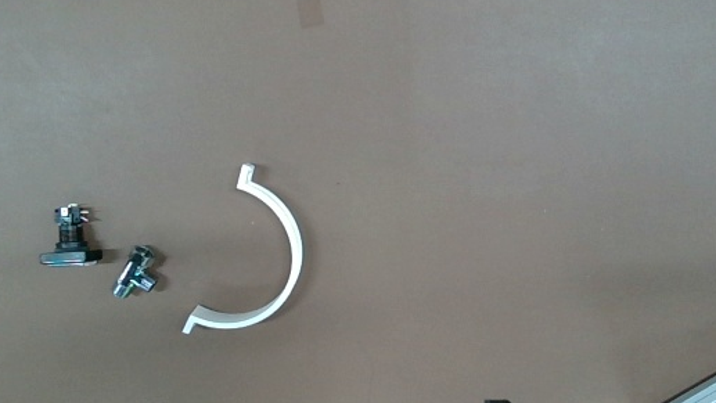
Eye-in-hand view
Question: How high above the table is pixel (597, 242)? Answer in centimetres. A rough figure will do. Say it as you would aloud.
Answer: zero centimetres

